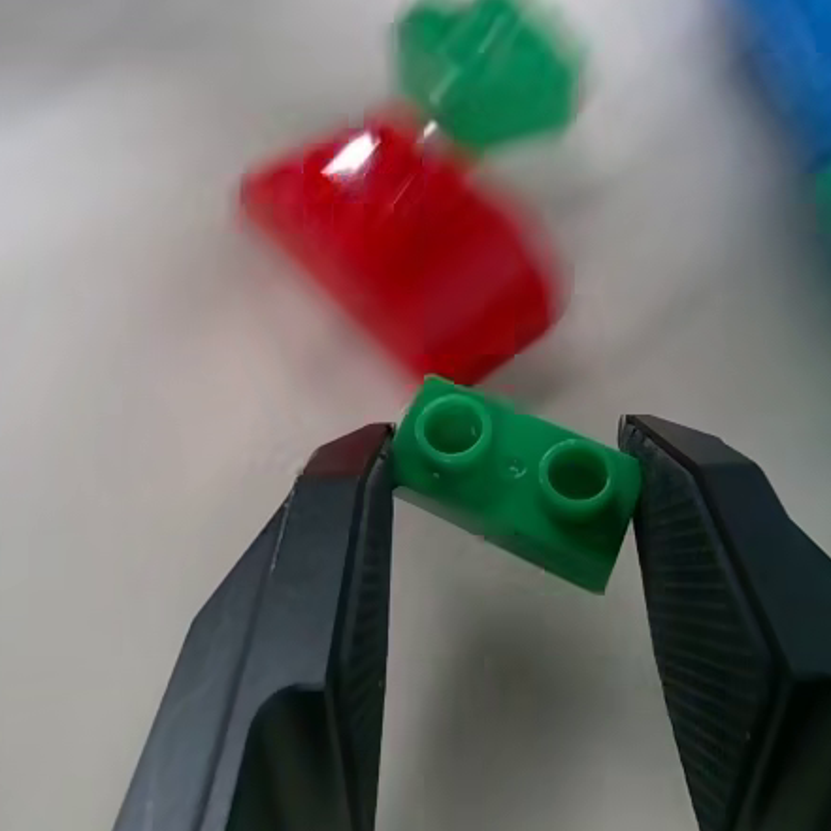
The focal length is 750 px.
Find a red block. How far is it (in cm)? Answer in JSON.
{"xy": [436, 266], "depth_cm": 12.2}
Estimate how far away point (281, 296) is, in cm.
13.8
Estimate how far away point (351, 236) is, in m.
0.124
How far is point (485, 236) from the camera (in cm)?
12.4
